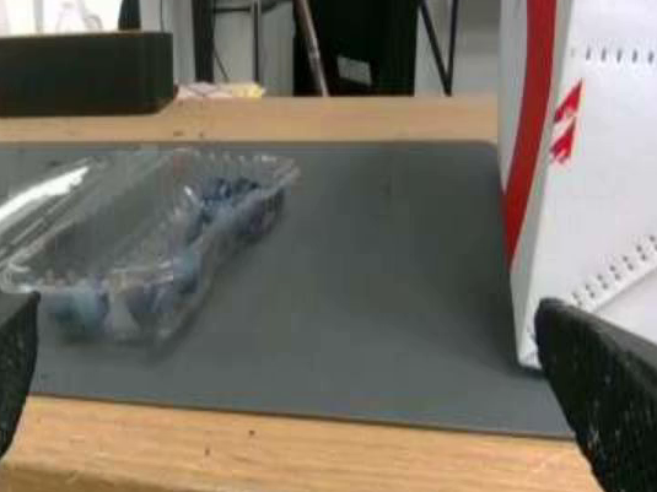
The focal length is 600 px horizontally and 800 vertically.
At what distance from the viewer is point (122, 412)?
234 millimetres

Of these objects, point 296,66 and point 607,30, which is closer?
point 607,30

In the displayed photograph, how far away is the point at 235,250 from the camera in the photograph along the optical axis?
0.37m

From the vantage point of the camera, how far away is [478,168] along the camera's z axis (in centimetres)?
53.4

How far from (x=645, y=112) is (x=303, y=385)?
0.15m

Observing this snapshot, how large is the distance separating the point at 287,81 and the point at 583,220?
7.825ft

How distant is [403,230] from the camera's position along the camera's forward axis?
408 mm

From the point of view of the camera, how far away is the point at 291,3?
2564 mm

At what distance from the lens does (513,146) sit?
322 mm

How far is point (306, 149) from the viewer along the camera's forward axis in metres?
0.59

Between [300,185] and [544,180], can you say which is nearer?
[544,180]

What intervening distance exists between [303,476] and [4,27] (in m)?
0.79

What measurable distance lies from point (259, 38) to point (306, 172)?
146.3 centimetres

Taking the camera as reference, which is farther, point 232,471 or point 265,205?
point 265,205

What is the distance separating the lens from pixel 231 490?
0.20m

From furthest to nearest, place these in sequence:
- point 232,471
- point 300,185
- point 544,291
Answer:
1. point 300,185
2. point 544,291
3. point 232,471

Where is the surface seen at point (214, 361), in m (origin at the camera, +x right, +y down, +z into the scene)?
(-0.052, 0.040, 0.267)

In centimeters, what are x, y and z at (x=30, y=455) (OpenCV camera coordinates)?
(-11.3, 6.0, 21.0)

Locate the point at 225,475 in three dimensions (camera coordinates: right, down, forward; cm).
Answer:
(-3.7, 6.2, 20.8)

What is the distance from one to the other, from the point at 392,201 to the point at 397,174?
0.07m

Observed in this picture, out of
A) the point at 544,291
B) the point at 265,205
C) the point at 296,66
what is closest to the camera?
the point at 544,291

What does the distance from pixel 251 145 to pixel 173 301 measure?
330 mm

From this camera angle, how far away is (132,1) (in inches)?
38.06
